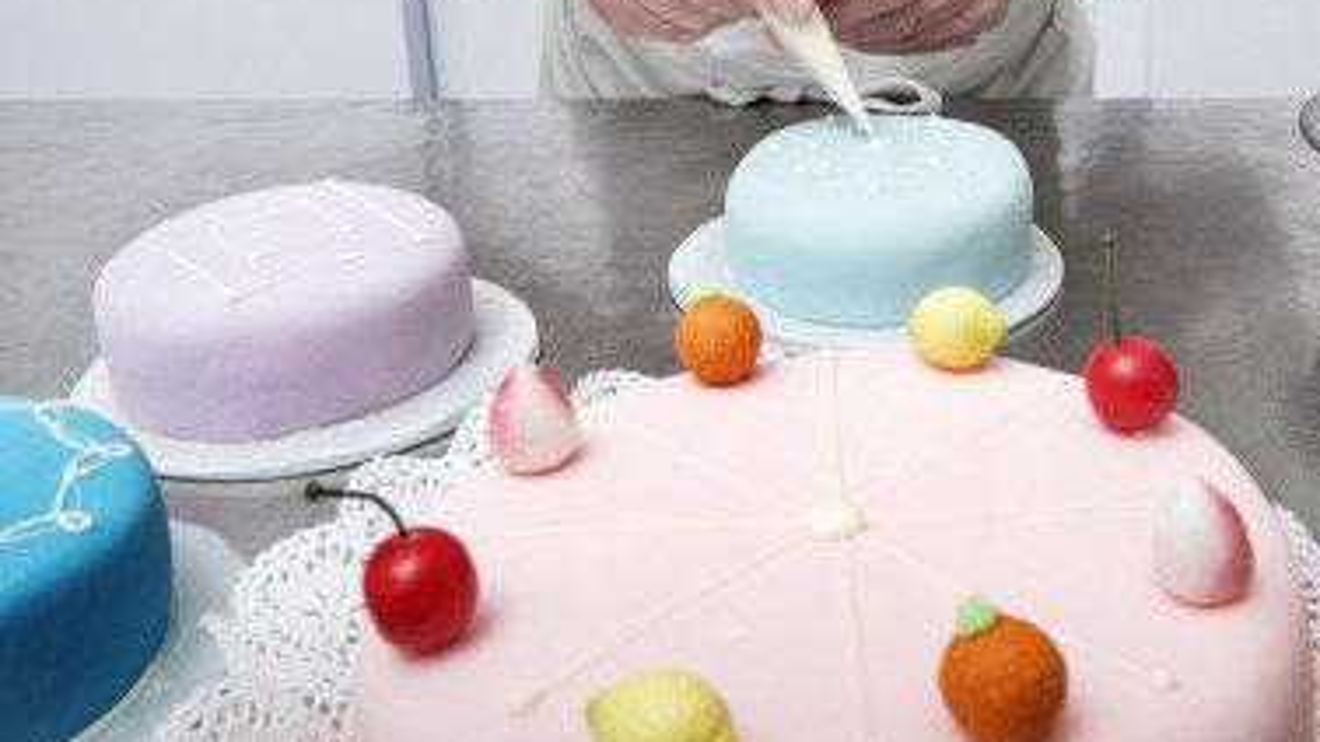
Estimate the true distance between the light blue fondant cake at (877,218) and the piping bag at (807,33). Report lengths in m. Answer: approximately 0.13 meters
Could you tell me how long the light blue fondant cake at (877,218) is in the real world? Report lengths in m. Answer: approximately 0.17 meters
